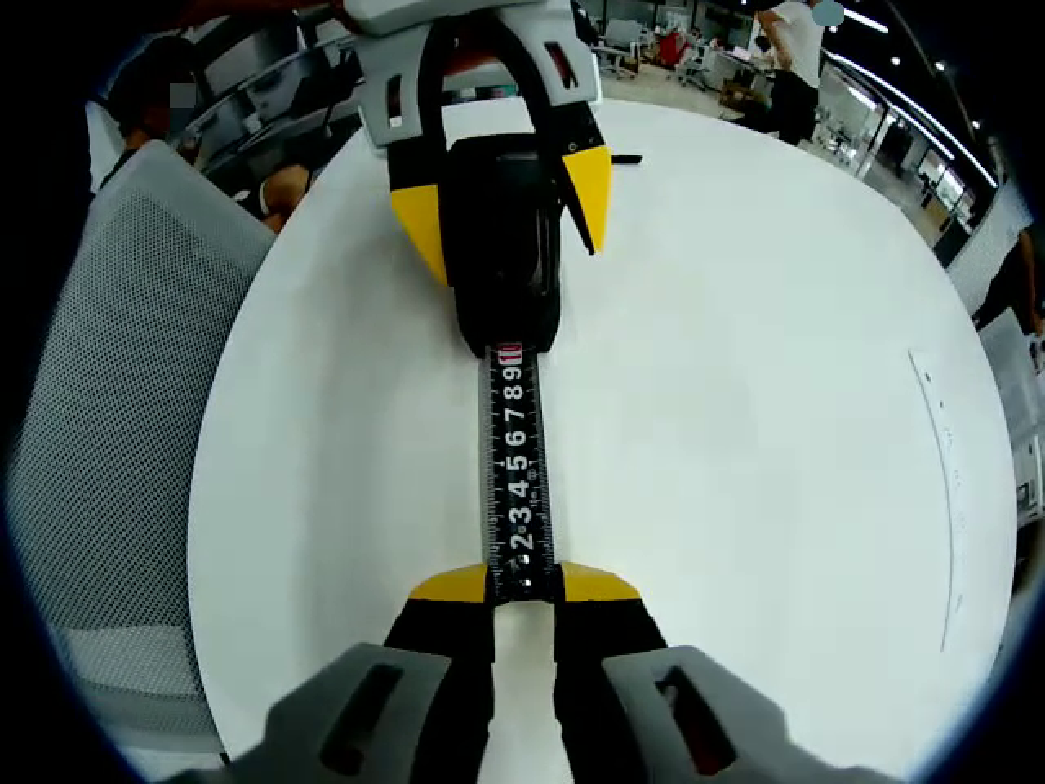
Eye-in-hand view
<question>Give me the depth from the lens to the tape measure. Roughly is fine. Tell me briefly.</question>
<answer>Roughly 12 cm from the viewpoint.</answer>
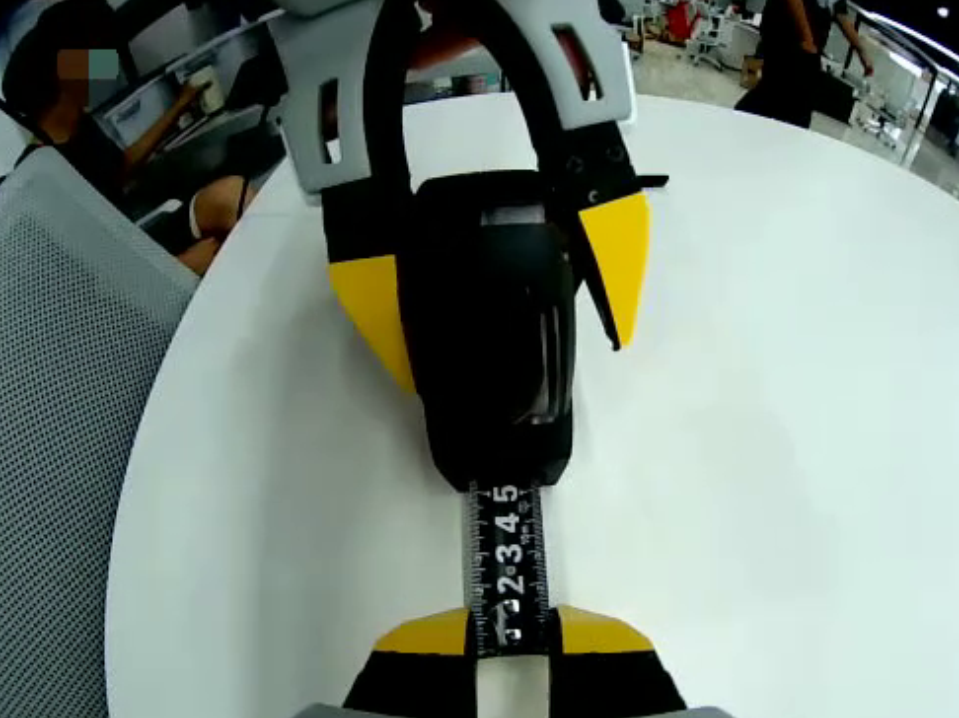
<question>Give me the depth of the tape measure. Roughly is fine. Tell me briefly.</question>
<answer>Roughly 11 cm from the viewpoint.</answer>
